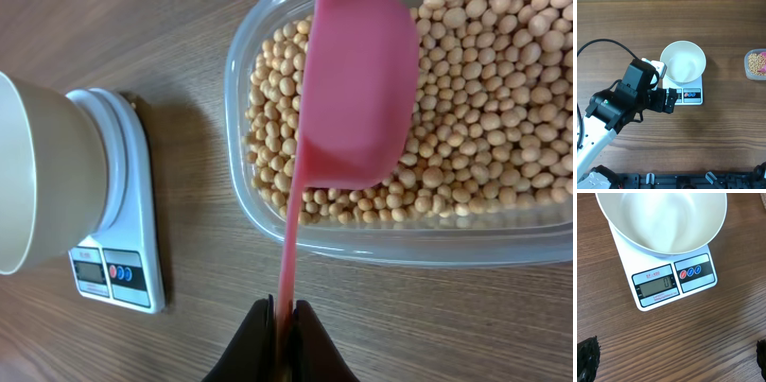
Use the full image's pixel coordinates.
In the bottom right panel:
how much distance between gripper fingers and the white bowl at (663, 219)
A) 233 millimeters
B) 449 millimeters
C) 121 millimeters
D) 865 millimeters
A)
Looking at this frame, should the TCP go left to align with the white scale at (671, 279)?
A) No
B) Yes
B)
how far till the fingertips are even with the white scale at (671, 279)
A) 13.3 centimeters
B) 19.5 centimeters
B)
